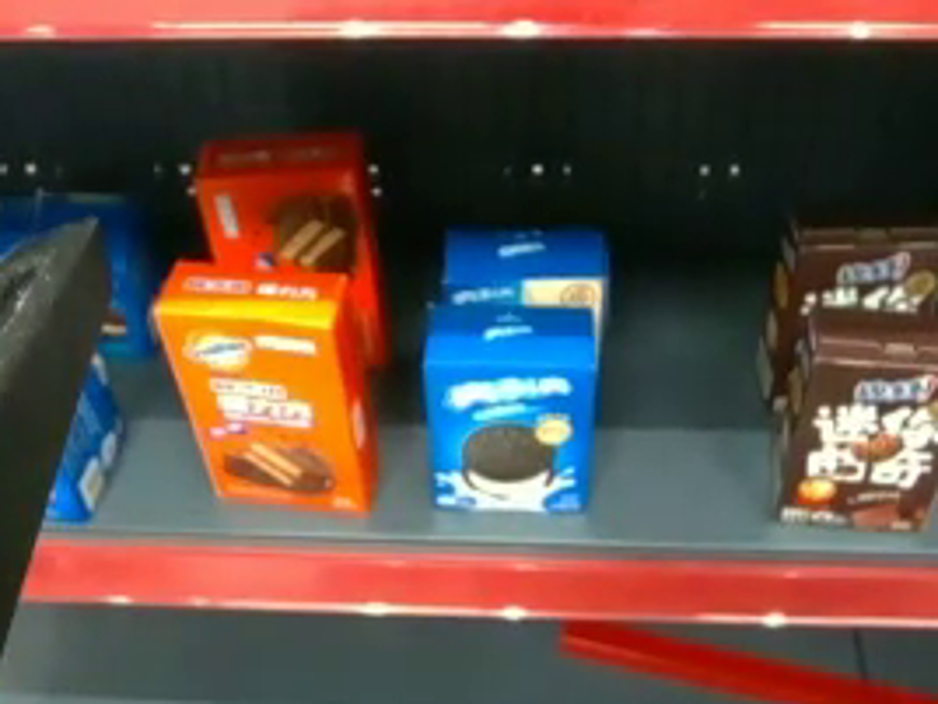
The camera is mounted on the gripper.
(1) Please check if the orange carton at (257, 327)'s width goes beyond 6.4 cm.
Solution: Yes
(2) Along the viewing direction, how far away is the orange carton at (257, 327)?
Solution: Approximately 0.624 m
